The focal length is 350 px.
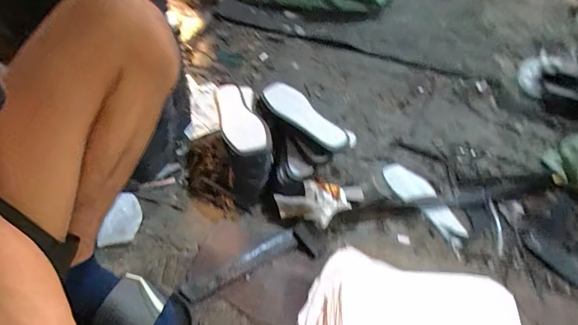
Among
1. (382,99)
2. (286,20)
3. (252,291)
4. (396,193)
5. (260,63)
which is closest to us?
(252,291)

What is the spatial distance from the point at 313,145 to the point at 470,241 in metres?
0.399

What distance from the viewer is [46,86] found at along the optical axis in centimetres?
38.5

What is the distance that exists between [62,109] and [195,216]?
37.9 cm

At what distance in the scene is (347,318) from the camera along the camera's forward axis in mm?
543

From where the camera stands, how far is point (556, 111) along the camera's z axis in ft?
3.452

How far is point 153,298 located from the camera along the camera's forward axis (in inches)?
20.50

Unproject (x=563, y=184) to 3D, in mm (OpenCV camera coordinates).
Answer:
(677, 54, 862)

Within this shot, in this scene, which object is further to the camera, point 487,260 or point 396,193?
point 396,193

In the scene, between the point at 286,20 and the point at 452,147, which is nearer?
the point at 452,147

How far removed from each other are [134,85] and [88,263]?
0.956ft

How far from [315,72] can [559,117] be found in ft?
2.499

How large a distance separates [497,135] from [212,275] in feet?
2.778

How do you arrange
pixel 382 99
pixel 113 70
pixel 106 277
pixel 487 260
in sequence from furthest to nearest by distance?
1. pixel 382 99
2. pixel 487 260
3. pixel 106 277
4. pixel 113 70

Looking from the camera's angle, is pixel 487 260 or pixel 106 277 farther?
pixel 487 260

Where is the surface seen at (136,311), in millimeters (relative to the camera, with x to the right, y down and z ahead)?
(-217, 213, 499)

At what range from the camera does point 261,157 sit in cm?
73.0

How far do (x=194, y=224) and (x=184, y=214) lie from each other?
0.039 metres

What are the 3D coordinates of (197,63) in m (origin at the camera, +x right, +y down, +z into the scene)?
(-0.304, -0.329, 1.167)

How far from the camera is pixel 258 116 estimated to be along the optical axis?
2.637 ft

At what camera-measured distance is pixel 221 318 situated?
1.839ft

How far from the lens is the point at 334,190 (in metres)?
0.797

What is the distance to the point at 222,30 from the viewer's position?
140.7 cm
